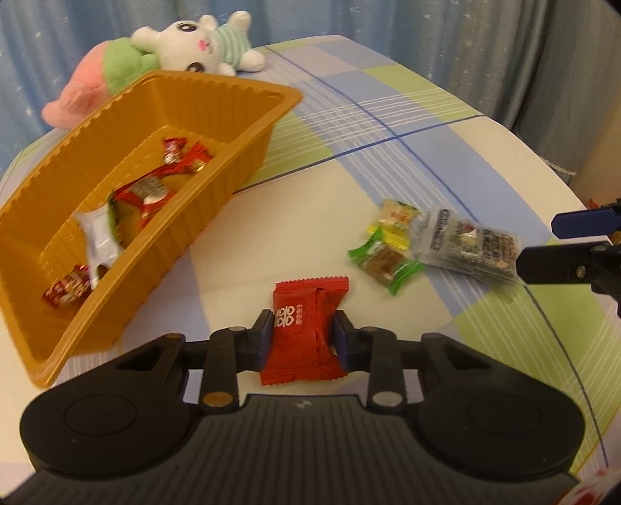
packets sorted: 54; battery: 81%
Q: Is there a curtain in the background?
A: Yes, a blue one.
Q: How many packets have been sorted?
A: 54 packets have been sorted.
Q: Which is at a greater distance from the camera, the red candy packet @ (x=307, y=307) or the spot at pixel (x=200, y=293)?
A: The spot at pixel (x=200, y=293), it's more distant.
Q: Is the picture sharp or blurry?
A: Fairly sharp
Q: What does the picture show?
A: A black gripper is around a red packet on a table with a checked cloth, near an orange tray, other small packets and plush toys.
